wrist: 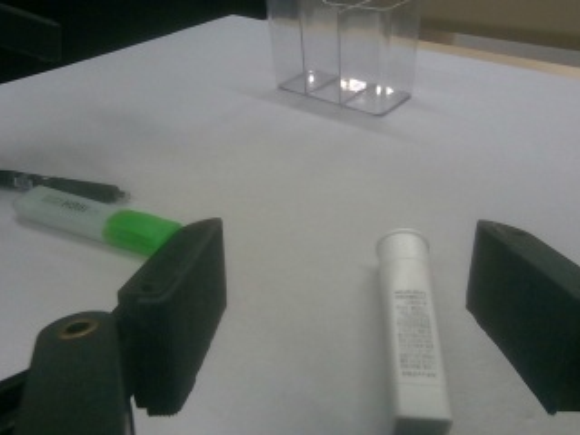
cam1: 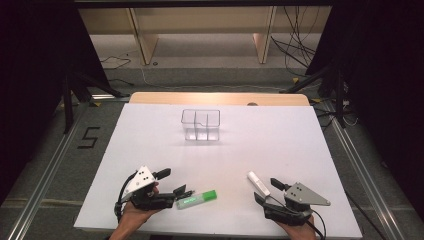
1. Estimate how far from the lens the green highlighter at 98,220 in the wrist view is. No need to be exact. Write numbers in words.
two hundred thirty-nine millimetres
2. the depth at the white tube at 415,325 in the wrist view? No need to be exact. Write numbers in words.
one hundred fifty-four millimetres
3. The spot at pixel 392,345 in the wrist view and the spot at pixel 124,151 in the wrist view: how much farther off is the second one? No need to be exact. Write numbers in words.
one hundred seventy-eight millimetres
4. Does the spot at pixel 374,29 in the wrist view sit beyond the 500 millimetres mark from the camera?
no
